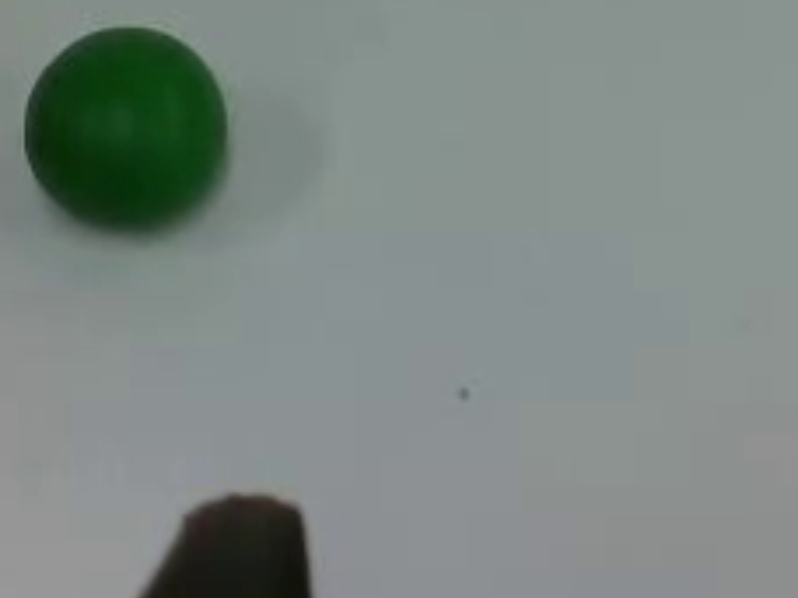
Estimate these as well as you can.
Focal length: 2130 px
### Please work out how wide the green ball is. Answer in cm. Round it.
4 centimeters.

